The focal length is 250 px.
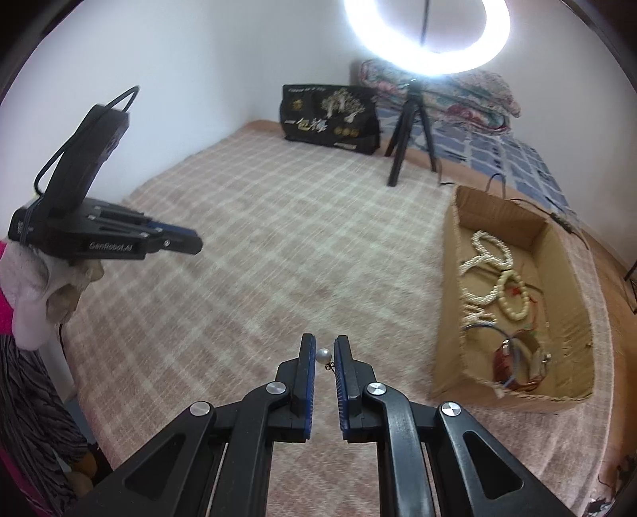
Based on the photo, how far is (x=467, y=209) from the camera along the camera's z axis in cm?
28.7

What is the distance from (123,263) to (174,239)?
0.212 m

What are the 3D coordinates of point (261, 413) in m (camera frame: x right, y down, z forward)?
(-0.018, 0.042, 0.065)

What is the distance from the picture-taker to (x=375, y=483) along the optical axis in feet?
0.423

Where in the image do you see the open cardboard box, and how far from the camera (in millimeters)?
(513, 302), 219 millimeters

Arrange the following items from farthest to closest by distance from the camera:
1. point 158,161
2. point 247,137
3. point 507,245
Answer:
point 247,137
point 158,161
point 507,245

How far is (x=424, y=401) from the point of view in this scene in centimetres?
17.0

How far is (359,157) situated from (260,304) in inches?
14.86

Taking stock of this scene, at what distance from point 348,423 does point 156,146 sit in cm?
64.3

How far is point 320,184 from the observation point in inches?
14.99

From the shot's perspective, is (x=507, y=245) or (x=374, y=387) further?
(x=507, y=245)

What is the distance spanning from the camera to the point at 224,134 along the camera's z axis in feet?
1.894

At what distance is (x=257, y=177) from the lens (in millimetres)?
402

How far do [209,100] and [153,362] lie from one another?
628 millimetres

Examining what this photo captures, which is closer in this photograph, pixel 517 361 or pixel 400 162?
pixel 517 361

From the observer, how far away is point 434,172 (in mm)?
424

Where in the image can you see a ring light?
[426,35]

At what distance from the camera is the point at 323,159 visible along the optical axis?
17.69 inches

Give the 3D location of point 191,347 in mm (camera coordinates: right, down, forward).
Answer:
(-124, 68, 205)
